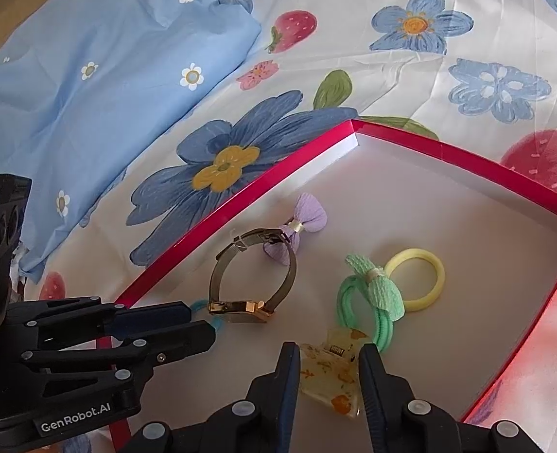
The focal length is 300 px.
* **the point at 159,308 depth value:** 17.7 cm
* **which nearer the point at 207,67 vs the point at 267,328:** the point at 267,328
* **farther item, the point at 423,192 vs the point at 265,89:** the point at 265,89
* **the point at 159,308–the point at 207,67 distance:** 48.3 cm
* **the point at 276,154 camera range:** 30.0 cm
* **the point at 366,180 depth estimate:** 22.8 cm
